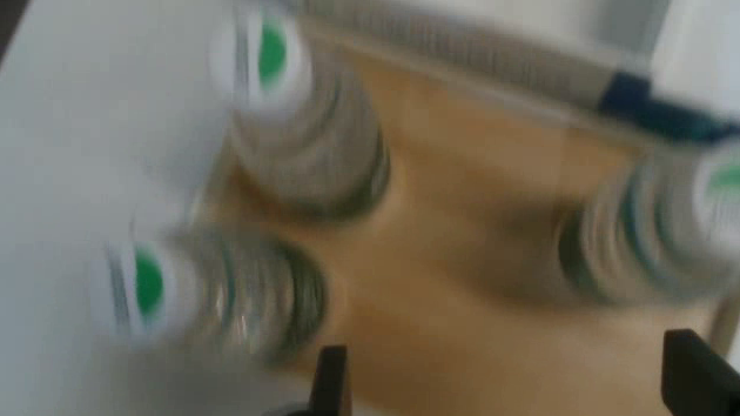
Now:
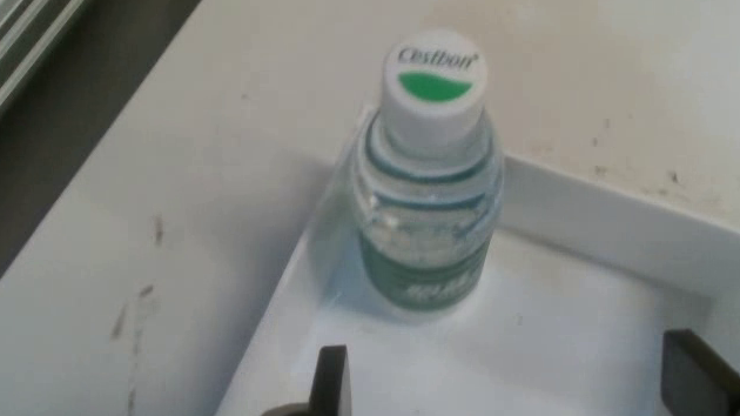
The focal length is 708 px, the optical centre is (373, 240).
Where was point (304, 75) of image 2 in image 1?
out of view
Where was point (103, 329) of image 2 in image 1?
out of view
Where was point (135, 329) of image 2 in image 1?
out of view
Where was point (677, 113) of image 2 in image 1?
out of view
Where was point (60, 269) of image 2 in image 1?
out of view
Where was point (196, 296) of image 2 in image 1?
out of view
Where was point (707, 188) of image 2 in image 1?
out of view
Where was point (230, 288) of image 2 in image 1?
out of view
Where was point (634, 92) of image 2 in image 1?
out of view
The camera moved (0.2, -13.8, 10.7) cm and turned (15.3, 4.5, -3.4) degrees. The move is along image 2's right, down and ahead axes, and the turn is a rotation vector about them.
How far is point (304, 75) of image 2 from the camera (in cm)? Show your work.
Same point in image 1: out of view, so can't triangulate
Depth by eye ≈ 43.7 cm
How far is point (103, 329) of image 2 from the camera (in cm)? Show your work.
Same point in image 1: out of view, so can't triangulate
Depth by eye ≈ 38.0 cm
